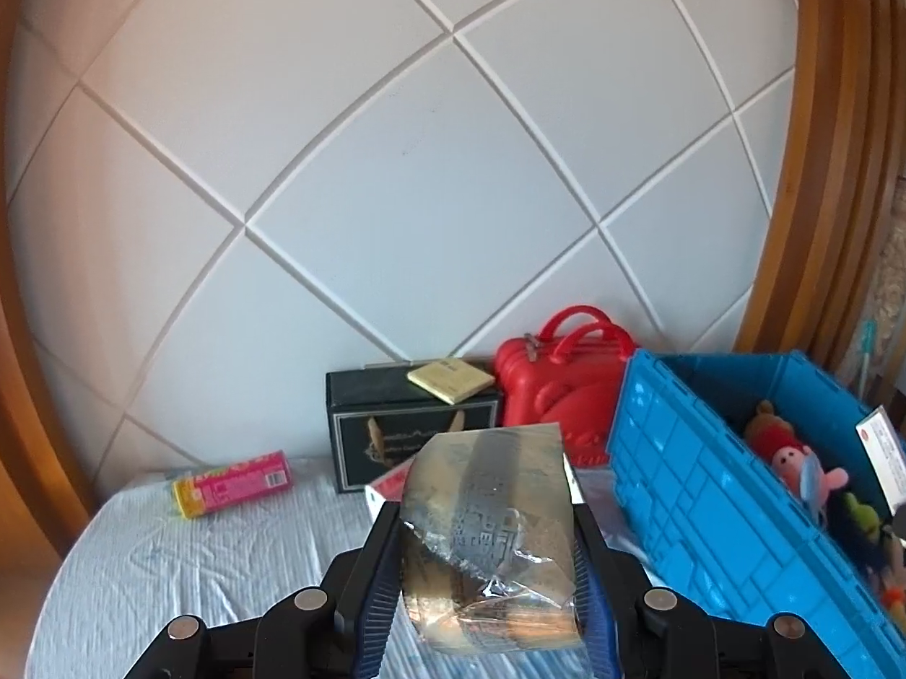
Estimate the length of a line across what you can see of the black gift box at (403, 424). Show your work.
Real size ≈ 27.7 cm
Edges: (330, 433), (499, 413)
Size in the image = √((499 - 330)² + (433 - 413)²) = 170 px
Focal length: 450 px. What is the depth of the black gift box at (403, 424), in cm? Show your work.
Distance = focal length × real size / size in the image = 450 × 27.7 / 170 = 73.3 cm
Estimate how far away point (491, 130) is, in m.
0.61
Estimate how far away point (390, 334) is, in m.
0.75
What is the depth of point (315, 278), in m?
0.65
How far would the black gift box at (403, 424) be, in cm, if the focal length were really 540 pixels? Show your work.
Distance = focal length × real size / size in the image = 540 × 27.7 / 170 = 88.0 cm
